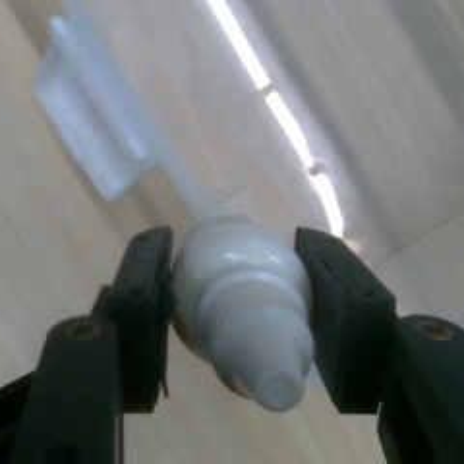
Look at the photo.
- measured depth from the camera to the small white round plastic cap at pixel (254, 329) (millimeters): 69
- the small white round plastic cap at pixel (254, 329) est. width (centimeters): 1.8
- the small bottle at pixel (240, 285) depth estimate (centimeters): 7.7
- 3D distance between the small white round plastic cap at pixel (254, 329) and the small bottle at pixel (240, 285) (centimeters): 1.0
